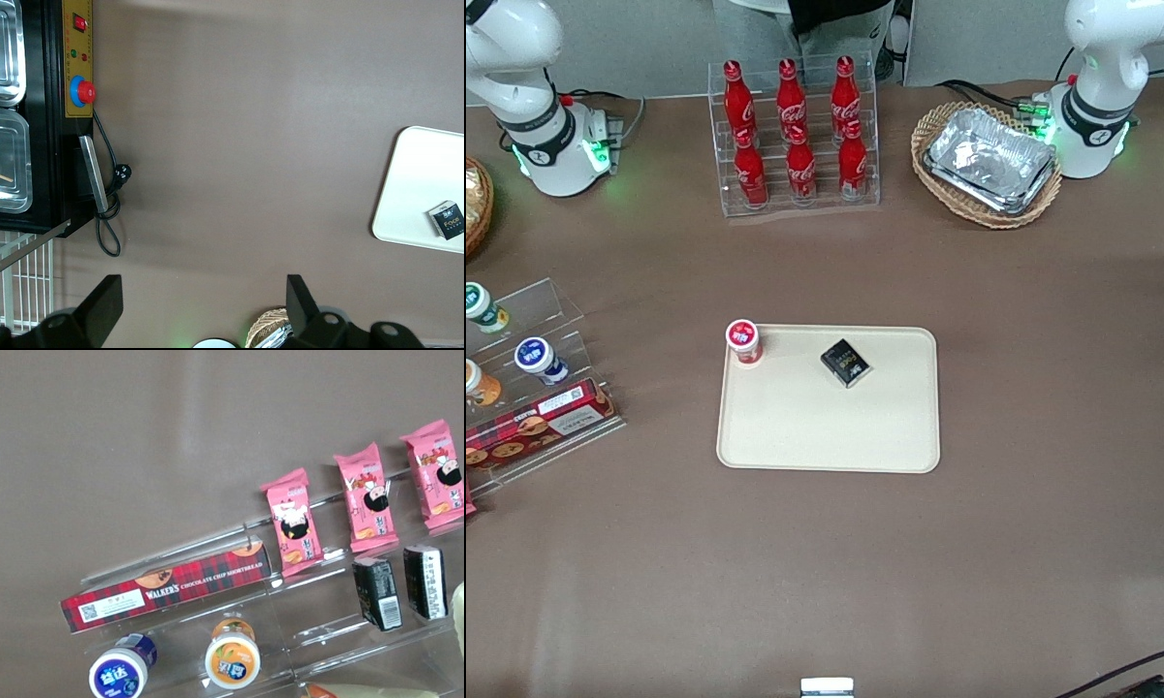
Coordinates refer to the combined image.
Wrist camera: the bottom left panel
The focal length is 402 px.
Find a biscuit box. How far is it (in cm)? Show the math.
Pixel: (170, 592)
Edge pixels: (67, 621), (268, 555)
Size in the image = sqrt((268 - 67)^2 + (621 - 555)^2) = 212 px
True size: about 23.6 cm
Distance from the camera = focal length * true size / size in the image = 402 * 23.6 / 212 = 44.8 cm
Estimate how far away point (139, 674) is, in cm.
39.3
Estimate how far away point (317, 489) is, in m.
0.544
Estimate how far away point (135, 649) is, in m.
0.416
